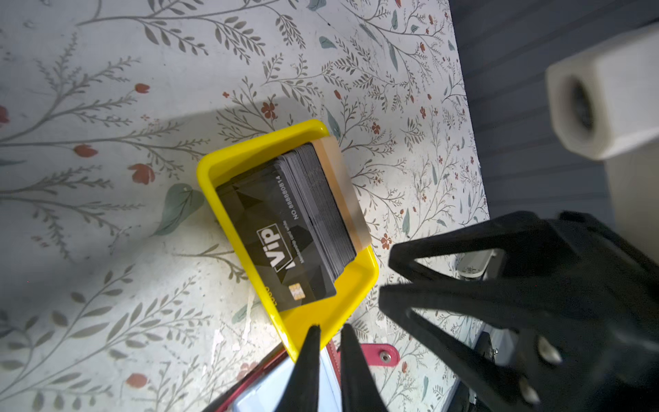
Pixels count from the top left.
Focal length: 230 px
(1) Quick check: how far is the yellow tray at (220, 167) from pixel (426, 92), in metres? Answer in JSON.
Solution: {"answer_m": 0.357}
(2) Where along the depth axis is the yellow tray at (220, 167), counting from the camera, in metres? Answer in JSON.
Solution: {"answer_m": 0.126}
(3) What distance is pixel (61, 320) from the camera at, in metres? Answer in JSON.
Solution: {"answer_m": 0.108}
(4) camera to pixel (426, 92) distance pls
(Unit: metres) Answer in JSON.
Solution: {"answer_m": 0.369}
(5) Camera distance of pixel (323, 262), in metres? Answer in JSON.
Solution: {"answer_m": 0.151}
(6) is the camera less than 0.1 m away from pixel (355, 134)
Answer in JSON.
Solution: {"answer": false}
